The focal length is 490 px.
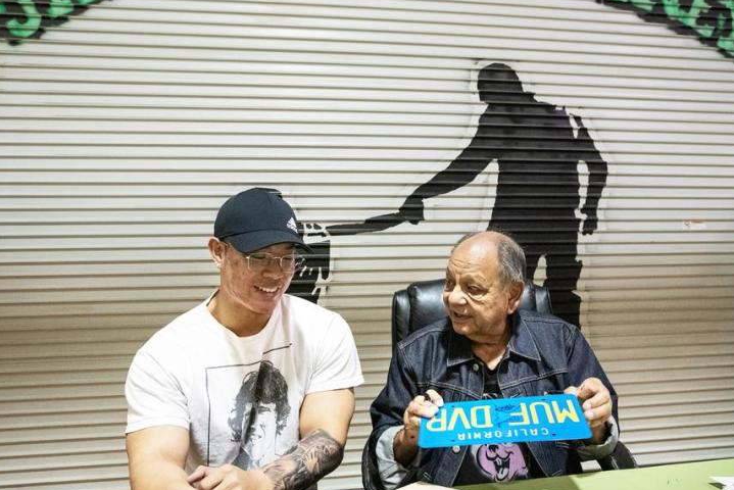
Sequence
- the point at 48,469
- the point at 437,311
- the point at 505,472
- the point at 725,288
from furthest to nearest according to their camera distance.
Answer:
the point at 725,288 → the point at 48,469 → the point at 437,311 → the point at 505,472

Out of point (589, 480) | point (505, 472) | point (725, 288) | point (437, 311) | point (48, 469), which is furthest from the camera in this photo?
point (725, 288)

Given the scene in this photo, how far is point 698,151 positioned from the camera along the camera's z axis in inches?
120

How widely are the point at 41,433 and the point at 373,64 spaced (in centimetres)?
259

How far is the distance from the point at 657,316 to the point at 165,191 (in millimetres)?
2911

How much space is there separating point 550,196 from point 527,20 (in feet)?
3.49

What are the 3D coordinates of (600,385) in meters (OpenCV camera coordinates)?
(0.54, 0.32, 1.12)

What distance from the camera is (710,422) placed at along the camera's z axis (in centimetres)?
290

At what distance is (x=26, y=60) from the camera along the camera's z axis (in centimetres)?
256

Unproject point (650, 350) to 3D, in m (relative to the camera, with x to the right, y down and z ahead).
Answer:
(1.69, 0.63, 2.88)

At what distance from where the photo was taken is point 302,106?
9.02 feet

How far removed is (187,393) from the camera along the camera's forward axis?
1.30 meters

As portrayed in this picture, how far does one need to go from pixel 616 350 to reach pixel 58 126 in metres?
3.30

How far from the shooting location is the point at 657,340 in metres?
2.90

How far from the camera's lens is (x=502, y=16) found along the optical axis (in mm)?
2945

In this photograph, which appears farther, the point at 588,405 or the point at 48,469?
the point at 48,469

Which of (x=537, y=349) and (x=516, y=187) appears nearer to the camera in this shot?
(x=537, y=349)

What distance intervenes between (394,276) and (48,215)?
1822mm

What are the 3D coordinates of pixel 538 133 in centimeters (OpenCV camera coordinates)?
(102, -66, 293)

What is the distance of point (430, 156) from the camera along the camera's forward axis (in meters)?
2.82

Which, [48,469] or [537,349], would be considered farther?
[48,469]

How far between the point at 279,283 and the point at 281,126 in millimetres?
1581

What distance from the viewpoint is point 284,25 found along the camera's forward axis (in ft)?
9.06
